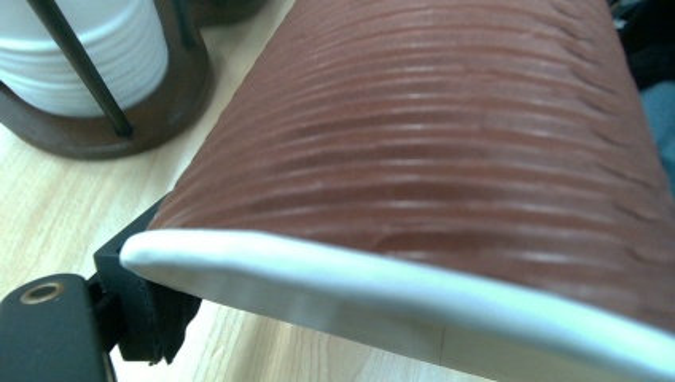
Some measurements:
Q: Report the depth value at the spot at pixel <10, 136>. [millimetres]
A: 169
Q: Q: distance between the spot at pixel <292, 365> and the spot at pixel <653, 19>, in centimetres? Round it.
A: 35
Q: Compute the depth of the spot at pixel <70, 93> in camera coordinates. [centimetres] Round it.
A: 15
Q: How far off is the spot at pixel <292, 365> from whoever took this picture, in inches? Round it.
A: 6
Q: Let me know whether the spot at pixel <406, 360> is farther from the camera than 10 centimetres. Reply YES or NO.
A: YES
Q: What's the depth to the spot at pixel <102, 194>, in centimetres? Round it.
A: 17
